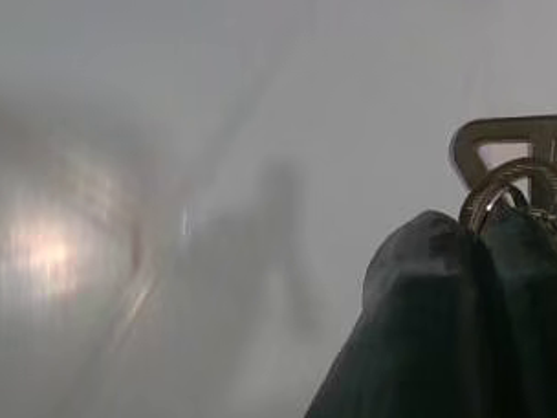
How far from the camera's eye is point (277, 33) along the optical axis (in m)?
0.255

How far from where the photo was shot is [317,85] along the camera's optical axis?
268 mm

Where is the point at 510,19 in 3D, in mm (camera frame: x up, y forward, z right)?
(117, 440, 142)

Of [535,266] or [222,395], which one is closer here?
[535,266]

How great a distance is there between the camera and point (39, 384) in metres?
0.170

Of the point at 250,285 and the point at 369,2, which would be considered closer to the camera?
the point at 250,285

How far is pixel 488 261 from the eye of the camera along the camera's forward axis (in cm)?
8.0

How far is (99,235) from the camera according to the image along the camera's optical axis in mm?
187

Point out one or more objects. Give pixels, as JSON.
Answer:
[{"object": "key ring", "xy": [537, 184]}]

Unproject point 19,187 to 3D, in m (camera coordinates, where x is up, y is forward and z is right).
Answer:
(0.005, 0.174, -0.056)

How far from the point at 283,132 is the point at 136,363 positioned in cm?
9.3

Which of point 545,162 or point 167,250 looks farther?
point 167,250

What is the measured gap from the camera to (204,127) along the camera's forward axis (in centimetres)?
22.1

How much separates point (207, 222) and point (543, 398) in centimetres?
16.0

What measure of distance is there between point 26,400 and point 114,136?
0.066 metres

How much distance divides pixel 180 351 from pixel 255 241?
1.74 inches

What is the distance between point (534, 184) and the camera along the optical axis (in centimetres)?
10.0

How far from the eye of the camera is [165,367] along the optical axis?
196 millimetres
